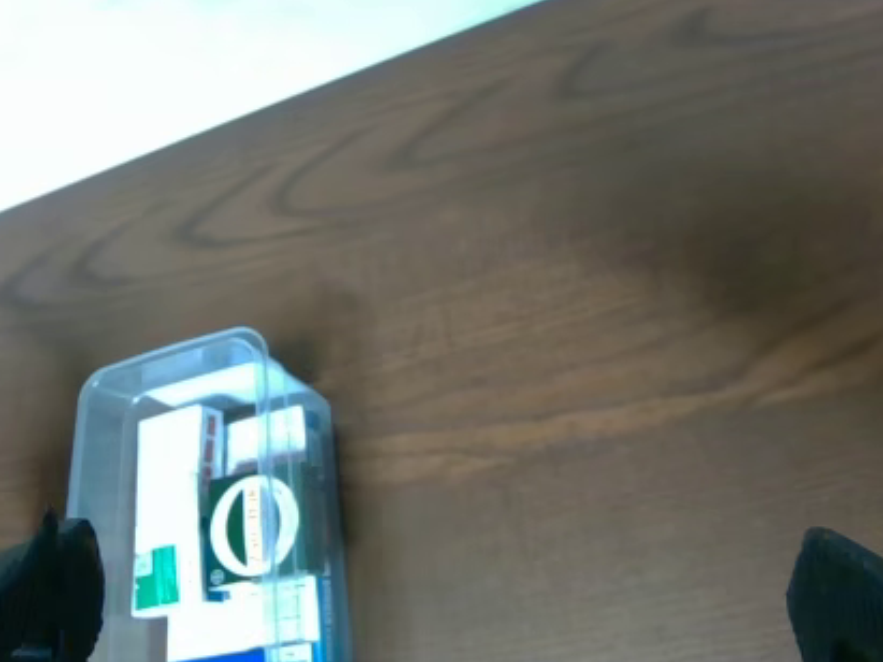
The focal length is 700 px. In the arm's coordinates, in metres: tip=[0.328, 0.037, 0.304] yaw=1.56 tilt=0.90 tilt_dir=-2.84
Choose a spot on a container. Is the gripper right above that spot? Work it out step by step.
Container: at (267, 471)
Spot straight below the gripper: (661, 618)
Gap right in the picture ≈ -0.209 m
Gap up in the picture ≈ 0.079 m
Picture right, in the arm's axes = (cos(yaw), sin(yaw)) = (cos(1.56), sin(1.56)) = (0.011, 1.000)
Picture up, in the arm's axes = (-sin(yaw), cos(yaw)) = (-1.000, 0.011)
Move = gap right × picture right + gap up × picture up = -0.209 × (0.011, 1.000) + 0.079 × (-1.000, 0.011) = (-0.081, -0.208) m
New position = tip + move = (0.328, 0.037) + (-0.081, -0.208) = (0.247, -0.171) m
Length of the move = √((-0.081)² + (-0.208)²) = 0.223 m
Lined up (within 0.02 m)? 0.223 ≥ 0.02, so no
